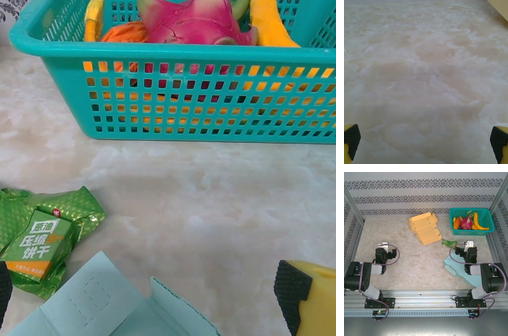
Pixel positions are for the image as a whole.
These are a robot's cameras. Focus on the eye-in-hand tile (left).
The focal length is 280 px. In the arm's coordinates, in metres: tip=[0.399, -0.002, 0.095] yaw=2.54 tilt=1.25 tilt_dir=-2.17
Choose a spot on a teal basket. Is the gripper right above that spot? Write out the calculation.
Teal basket: pixel (219, 105)
Spot straight below the gripper: (143, 334)
Offset right in the picture: about 0.062 m
Offset up in the picture: about 0.153 m
Picture right, in the arm's axes = (cos(yaw), sin(yaw)) = (cos(2.54), sin(2.54)) = (-0.824, 0.566)
Picture up, in the arm's axes = (-sin(yaw), cos(yaw)) = (-0.566, -0.824)
Move = offset right * picture right + offset up * picture up = 0.062 * (-0.824, 0.566) + 0.153 * (-0.566, -0.824) = (-0.138, -0.091) m
Target = tip + move = (0.399, -0.002) + (-0.138, -0.091) = (0.261, -0.093) m
Distance to move = sqrt((-0.138)^2 + (-0.091)^2) = 0.165 m
Lined up (within 0.02 m)? 0.165 >= 0.02, so no
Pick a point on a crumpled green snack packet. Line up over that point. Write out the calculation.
Crumpled green snack packet: pixel (24, 228)
Spot straight below the gripper: (143, 334)
Offset right in the picture: about -0.078 m
Offset up in the picture: about 0.061 m
Picture right, in the arm's axes = (cos(yaw), sin(yaw)) = (cos(2.54), sin(2.54)) = (-0.824, 0.566)
Picture up, in the arm's axes = (-sin(yaw), cos(yaw)) = (-0.566, -0.824)
Move = offset right * picture right + offset up * picture up = -0.078 * (-0.824, 0.566) + 0.061 * (-0.566, -0.824) = (0.030, -0.094) m
Target = tip + move = (0.399, -0.002) + (0.030, -0.094) = (0.429, -0.096) m
Distance to move = sqrt(0.030^2 + (-0.094)^2) = 0.099 m
Lined up already (within 0.02 m)? 0.099 >= 0.02, so no
